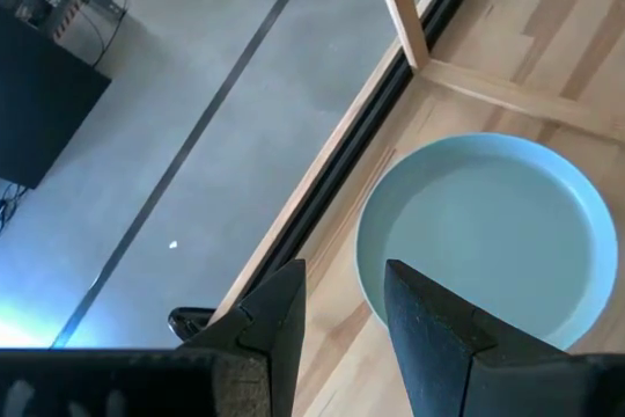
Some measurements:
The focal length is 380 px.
[request] How far is it, along the gripper's heading, from the fingertips to the plate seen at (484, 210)?
[reply] 194 mm.
[request] left or right of the gripper, the plate?
[reply] Right.
